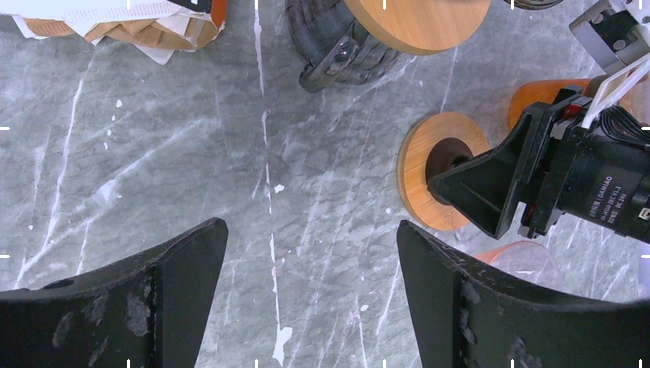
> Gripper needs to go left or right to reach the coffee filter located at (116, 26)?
left
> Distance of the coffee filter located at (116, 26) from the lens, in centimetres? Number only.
20.4
